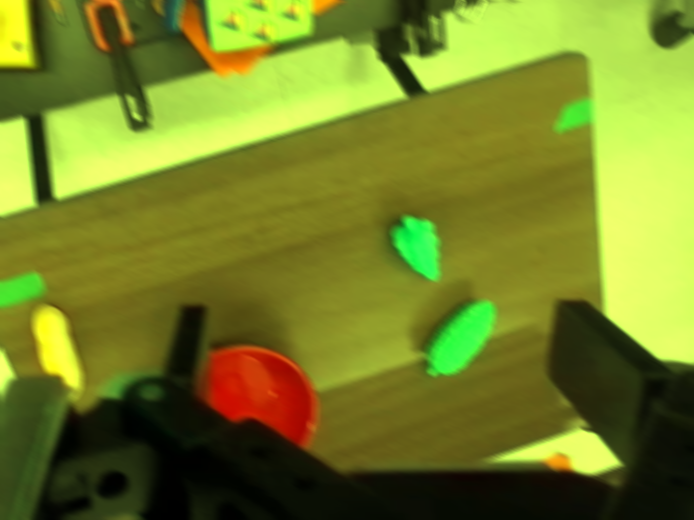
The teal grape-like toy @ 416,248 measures 4.0 centimetres across.
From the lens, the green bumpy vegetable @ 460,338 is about 68.1 centimetres away.
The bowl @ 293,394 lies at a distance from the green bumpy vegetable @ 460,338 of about 19.1 centimetres.
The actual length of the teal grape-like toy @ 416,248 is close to 5.7 centimetres.
